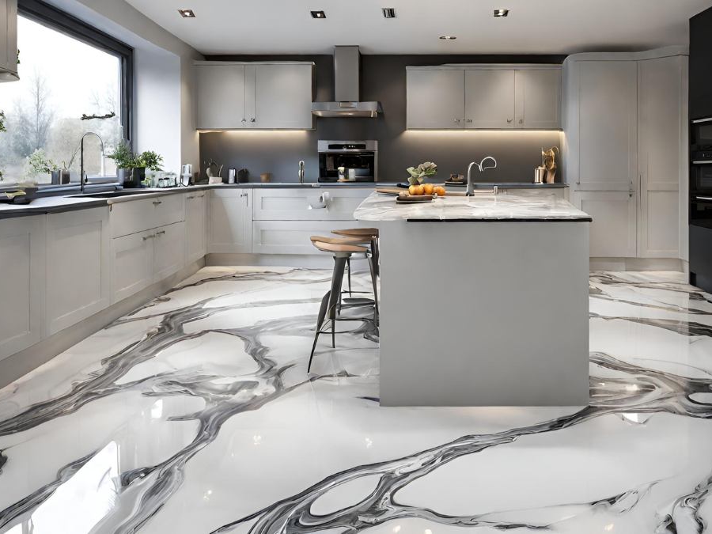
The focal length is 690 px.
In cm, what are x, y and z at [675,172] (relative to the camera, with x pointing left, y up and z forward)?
(-330, 97, 697)

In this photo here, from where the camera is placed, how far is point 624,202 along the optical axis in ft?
23.3

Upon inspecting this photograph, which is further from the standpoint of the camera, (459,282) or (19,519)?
(459,282)

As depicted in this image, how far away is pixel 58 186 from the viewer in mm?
5280

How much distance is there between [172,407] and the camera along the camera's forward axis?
307cm

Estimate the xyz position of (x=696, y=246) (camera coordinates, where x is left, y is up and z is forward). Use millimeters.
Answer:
(-3042, 184, 6015)

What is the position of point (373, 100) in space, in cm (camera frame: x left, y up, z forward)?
(-21, 192, 789)

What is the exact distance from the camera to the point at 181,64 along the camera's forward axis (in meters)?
7.23

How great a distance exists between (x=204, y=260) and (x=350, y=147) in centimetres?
209

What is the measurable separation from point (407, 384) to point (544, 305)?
702 millimetres

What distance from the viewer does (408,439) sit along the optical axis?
2648 millimetres

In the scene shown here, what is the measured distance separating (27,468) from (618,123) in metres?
6.44

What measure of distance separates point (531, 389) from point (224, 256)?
17.5ft

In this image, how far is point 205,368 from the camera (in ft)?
12.2

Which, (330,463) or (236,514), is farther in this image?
(330,463)

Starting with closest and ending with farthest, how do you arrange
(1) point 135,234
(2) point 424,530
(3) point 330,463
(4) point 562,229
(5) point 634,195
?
(2) point 424,530 → (3) point 330,463 → (4) point 562,229 → (1) point 135,234 → (5) point 634,195

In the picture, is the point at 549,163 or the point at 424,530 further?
the point at 549,163

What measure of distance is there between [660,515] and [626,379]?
4.79 ft

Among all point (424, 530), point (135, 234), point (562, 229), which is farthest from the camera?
point (135, 234)

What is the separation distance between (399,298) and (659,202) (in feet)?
16.6

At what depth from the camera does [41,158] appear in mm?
5130

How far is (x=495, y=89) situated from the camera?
7514 mm

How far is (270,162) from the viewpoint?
8.11 m
